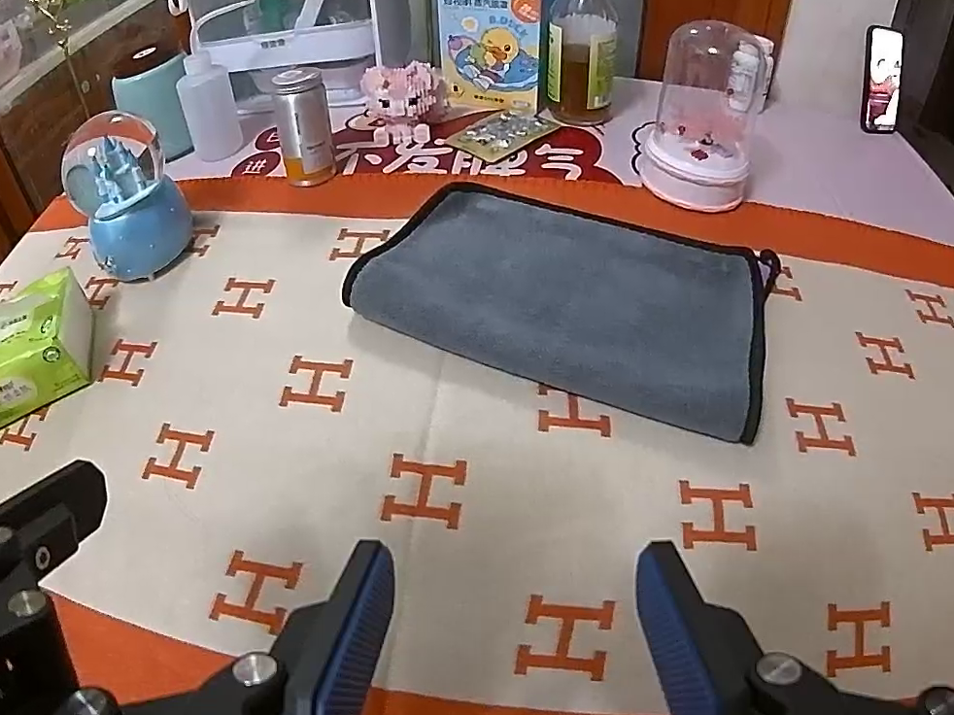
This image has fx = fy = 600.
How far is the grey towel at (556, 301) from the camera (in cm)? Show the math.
Physical span: about 29.4 cm
Edges: (362, 257), (764, 349)
Apparent span = sqrt((764 - 362)^2 + (349 - 257)^2) = 412 px
Distance from the camera = focal length * physical span / apparent span = 600 * 29.4 / 412 = 42.8 cm
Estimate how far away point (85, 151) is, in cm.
37.1
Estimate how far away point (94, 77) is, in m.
1.15
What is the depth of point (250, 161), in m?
0.58
